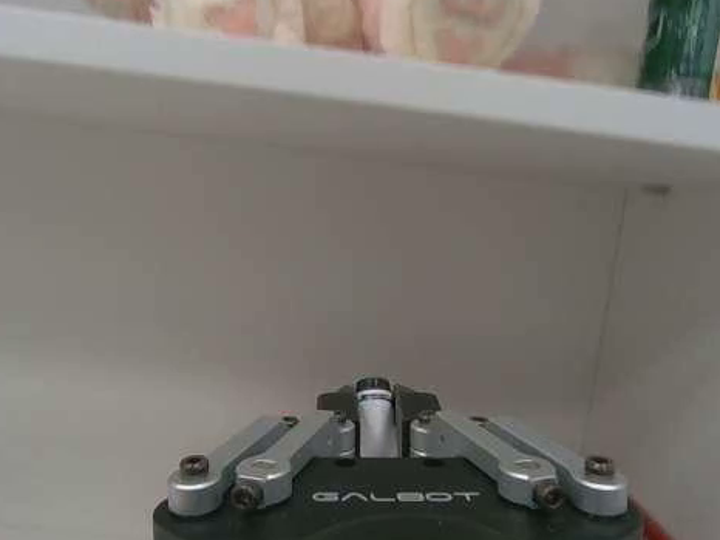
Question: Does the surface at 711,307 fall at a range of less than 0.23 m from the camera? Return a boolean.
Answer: false

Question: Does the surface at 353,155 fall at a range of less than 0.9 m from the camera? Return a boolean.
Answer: true

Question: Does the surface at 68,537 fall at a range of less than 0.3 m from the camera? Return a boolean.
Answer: false

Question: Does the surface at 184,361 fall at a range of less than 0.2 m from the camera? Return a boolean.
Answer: false

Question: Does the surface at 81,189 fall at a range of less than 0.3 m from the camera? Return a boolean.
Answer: false

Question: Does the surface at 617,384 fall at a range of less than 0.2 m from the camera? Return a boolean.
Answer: false

